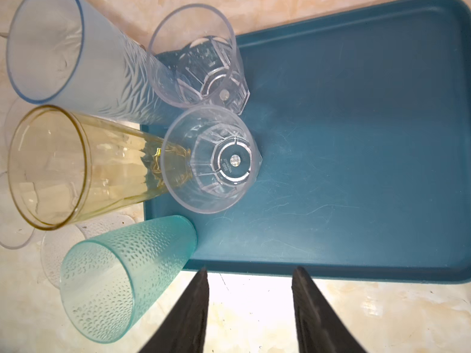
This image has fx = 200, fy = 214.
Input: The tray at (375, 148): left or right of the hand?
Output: Hmm, right.
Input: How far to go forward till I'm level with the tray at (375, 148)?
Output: 0.147 m forward.
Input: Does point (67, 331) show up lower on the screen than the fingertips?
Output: Yes.
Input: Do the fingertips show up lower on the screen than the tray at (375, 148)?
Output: Yes.
